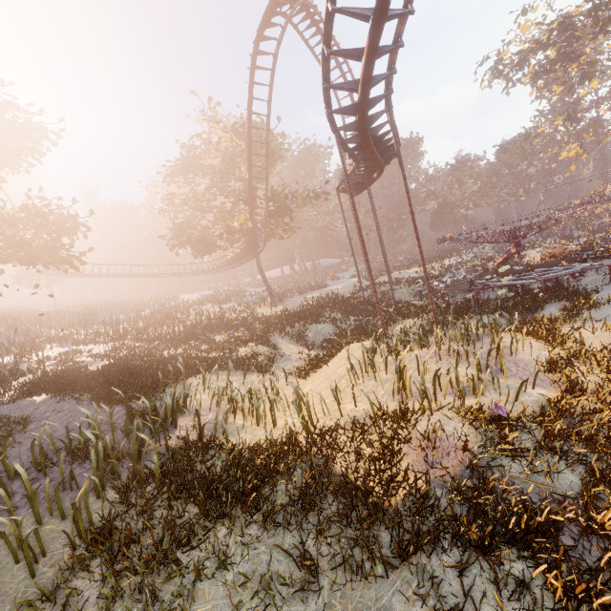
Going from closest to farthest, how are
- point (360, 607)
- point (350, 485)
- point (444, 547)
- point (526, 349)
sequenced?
point (360, 607) → point (444, 547) → point (350, 485) → point (526, 349)

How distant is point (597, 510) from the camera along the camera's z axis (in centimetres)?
495

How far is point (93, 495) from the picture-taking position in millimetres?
6340

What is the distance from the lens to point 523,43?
33969 mm

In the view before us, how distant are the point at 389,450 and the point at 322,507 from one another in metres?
1.76

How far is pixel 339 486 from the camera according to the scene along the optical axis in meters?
6.12

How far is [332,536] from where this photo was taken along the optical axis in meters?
4.97

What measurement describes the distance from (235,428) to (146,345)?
1474cm

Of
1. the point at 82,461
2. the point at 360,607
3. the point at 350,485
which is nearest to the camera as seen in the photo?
the point at 360,607

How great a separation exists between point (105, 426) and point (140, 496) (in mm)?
4921

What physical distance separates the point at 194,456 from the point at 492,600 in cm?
632

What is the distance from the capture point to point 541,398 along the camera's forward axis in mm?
7785

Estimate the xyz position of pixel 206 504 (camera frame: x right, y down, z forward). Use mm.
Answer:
(-1855, 3736, 5734)

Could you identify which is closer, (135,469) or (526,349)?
(135,469)

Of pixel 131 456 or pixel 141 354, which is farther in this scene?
pixel 141 354

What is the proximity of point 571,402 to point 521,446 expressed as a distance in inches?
75.7

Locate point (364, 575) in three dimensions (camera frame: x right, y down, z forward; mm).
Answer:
(780, 3583, 4059)

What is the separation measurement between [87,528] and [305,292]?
130 feet

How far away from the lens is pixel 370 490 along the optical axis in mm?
5414

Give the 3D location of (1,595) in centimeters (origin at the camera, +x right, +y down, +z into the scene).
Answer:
(-439, 418, 441)

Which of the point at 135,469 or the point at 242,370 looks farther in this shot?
the point at 242,370

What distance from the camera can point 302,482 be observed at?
19.4ft

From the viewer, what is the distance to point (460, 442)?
20.0ft
